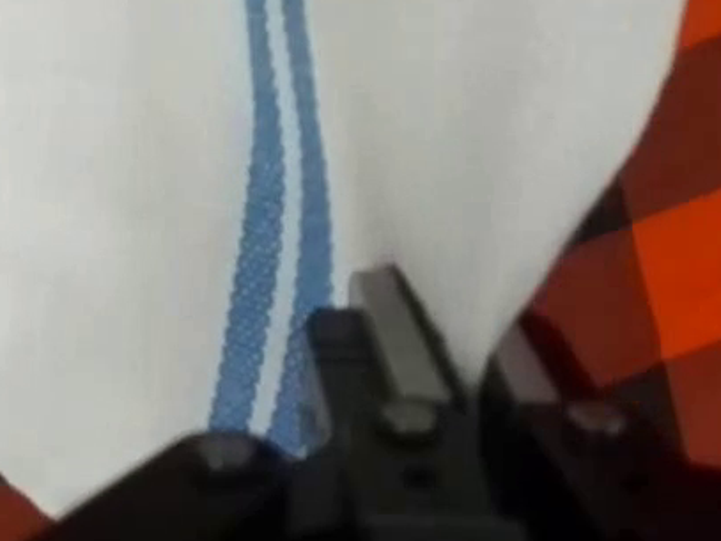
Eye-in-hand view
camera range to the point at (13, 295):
32.3 cm
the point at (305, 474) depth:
12.9 cm
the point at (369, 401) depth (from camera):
14.2 cm
